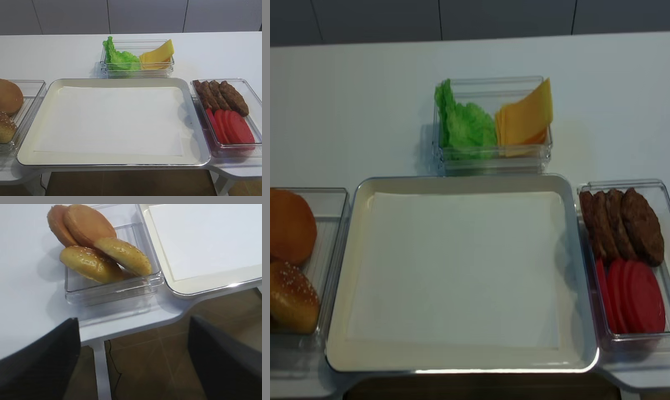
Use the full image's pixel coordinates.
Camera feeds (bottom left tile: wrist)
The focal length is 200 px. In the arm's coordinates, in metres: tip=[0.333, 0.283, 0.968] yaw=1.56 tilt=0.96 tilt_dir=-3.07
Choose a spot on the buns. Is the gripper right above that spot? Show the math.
Buns: pixel (119, 254)
Spot straight below the gripper: (145, 383)
Error right in the image: about -0.021 m
Error up in the image: about 0.136 m
Image right, in the arm's axes = (cos(yaw), sin(yaw)) = (cos(1.56), sin(1.56)) = (0.011, 1.000)
Image up, in the arm's axes = (-sin(yaw), cos(yaw)) = (-1.000, 0.011)
Move = error right * image right + error up * image up = -0.021 * (0.011, 1.000) + 0.136 * (-1.000, 0.011) = (-0.136, -0.020) m
Target = tip + move = (0.333, 0.283) + (-0.136, -0.020) = (0.197, 0.263) m
Length of the move = sqrt((-0.136)^2 + (-0.020)^2) = 0.137 m
Lined up (within 0.02 m)? 0.137 >= 0.02, so no
